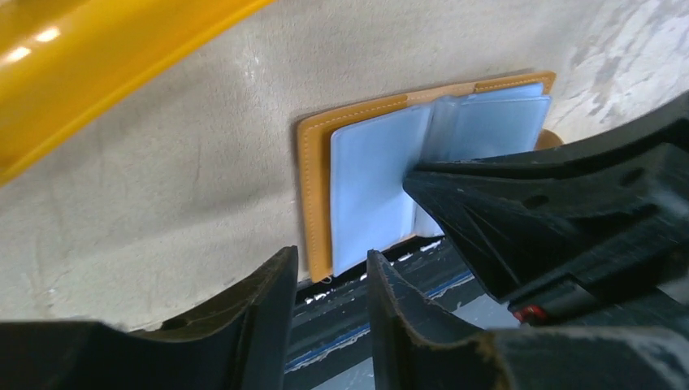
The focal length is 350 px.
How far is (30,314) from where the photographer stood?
0.14 m

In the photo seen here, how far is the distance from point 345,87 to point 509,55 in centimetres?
10.2

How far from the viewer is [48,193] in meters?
0.12

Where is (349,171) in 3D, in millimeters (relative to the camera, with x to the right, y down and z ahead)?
(0, -14, 175)

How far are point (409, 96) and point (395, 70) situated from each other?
1.6 cm

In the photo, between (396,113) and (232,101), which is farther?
(396,113)

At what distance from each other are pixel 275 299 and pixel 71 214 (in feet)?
0.28

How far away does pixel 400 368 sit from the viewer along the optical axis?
6.7 cm

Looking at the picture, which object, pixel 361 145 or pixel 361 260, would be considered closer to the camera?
pixel 361 145

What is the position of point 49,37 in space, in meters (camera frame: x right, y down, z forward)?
(-0.055, -0.029, 0.063)

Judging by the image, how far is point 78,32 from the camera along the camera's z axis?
64mm

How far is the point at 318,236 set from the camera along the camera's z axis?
0.637 ft

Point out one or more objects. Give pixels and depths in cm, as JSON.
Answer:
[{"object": "yellow compartment tray", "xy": [82, 65], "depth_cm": 6.9}, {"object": "tan card holder", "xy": [314, 195], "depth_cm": 17.6}]

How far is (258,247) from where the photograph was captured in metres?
0.18

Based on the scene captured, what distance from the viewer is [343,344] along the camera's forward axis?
269mm

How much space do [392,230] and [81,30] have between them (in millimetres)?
180

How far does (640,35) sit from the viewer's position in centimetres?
24.3

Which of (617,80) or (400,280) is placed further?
(617,80)
